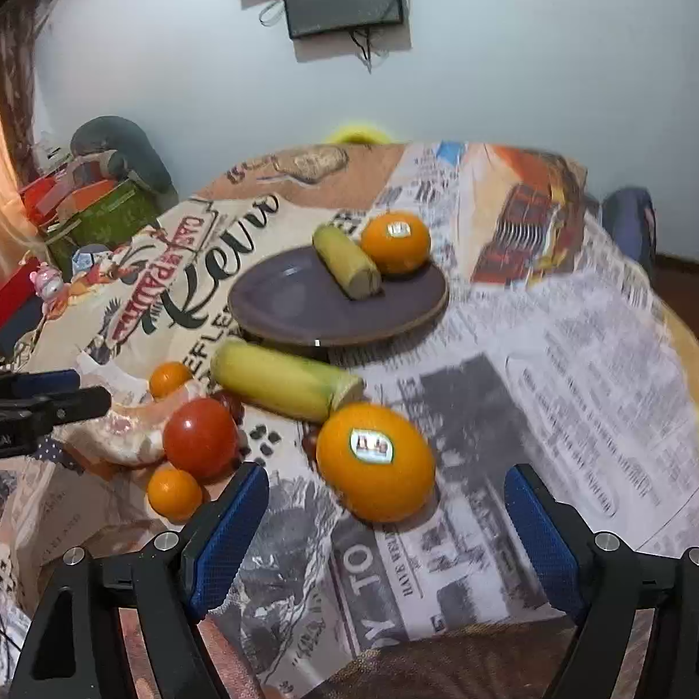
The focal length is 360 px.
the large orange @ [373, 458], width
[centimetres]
4.6 cm
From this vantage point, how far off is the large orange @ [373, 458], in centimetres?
14.7 cm
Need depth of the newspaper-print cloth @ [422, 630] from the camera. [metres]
0.139 m
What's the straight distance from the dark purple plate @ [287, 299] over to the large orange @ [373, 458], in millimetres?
211 mm
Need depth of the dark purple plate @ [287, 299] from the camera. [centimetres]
31.0 cm
